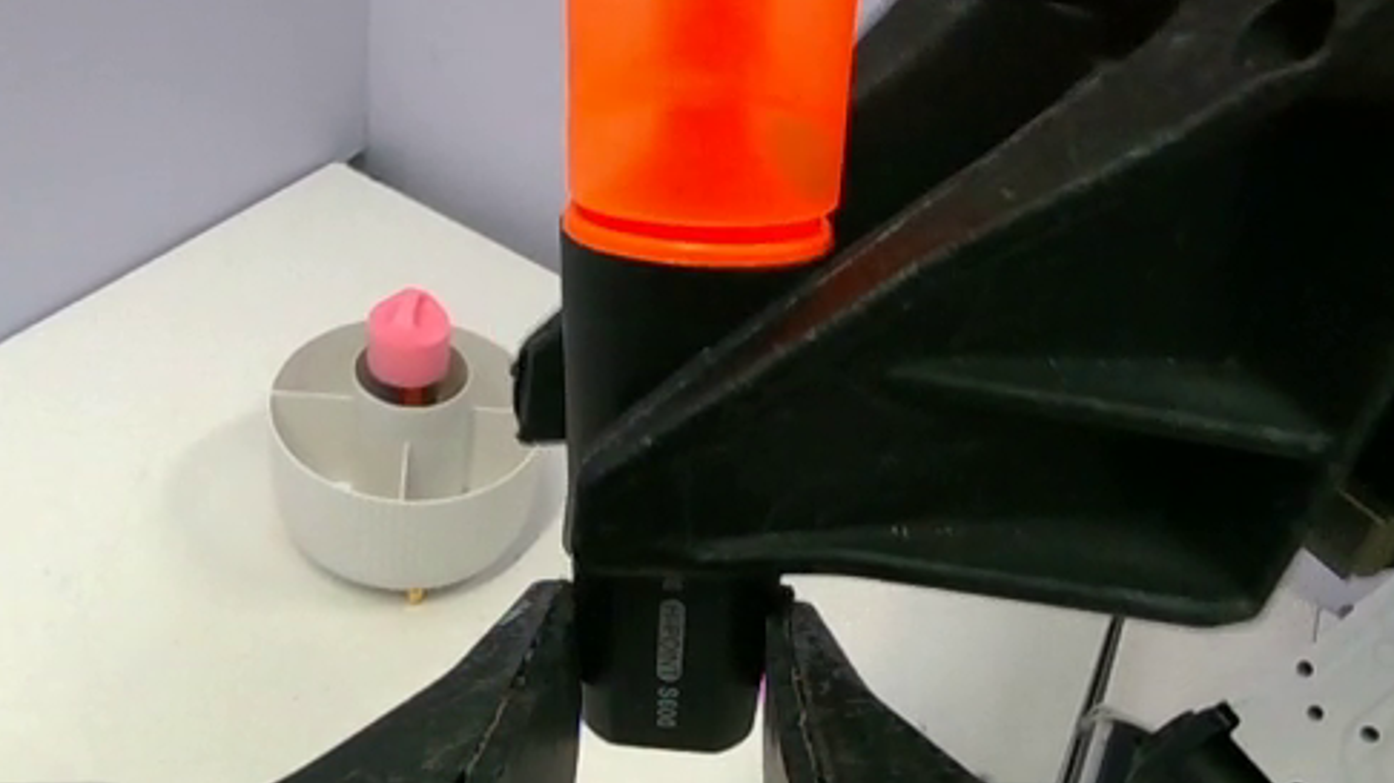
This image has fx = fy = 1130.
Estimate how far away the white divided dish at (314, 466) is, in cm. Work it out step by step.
Real span ≈ 15.7 cm
Edge pixels: (356, 325), (443, 589)
Span in pixels = √((443 - 356)² + (589 - 325)²) = 278 px
Distance = focal length × real span / span in pixels = 1130 × 15.7 / 278 = 63.8 cm
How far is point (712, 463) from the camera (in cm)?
11.5
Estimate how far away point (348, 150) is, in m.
0.929
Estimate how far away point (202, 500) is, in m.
0.657
